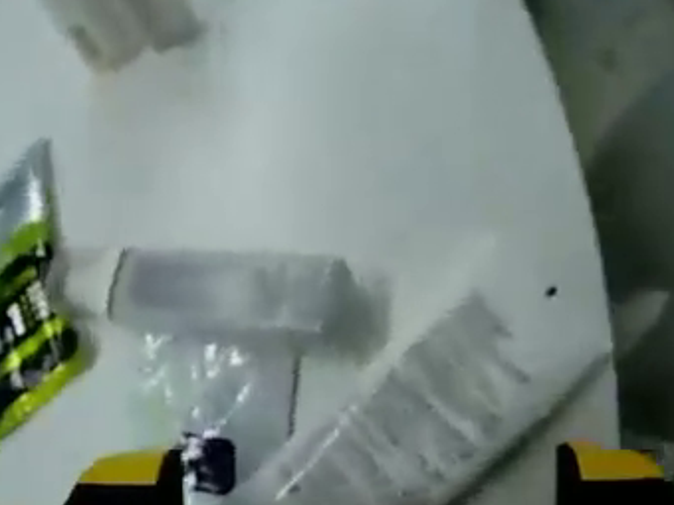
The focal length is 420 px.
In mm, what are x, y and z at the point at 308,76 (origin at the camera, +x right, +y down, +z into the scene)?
(-15, -88, 197)

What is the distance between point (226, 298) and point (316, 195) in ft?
0.202

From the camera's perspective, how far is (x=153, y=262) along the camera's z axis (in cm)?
13.5

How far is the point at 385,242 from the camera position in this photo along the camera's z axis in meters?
0.156

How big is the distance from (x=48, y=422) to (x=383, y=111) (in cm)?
20.9

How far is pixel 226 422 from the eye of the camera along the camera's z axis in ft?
0.451

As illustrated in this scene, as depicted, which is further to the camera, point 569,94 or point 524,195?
point 569,94

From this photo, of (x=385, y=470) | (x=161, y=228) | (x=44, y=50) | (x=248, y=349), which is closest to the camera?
(x=385, y=470)

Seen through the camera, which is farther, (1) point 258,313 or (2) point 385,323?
(2) point 385,323

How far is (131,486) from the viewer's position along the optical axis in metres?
0.078

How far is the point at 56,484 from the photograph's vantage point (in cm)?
13.5

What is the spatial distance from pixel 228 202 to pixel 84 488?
4.94 inches

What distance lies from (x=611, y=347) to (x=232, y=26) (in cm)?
25.7

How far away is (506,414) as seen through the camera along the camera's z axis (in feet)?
0.369

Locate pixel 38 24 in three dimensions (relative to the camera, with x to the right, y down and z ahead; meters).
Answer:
(-0.312, -0.240, 0.307)

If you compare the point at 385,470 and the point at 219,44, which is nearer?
the point at 385,470

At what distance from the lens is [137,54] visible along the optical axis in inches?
9.11

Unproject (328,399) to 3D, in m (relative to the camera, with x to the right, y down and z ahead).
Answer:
(-0.003, 0.050, 0.137)

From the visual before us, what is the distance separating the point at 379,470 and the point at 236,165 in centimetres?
13.6

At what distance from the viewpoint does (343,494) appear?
10.2 centimetres

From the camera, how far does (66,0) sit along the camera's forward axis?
0.172 m

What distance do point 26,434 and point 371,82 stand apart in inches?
9.36

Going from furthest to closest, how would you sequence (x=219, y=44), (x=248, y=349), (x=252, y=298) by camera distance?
(x=219, y=44)
(x=248, y=349)
(x=252, y=298)
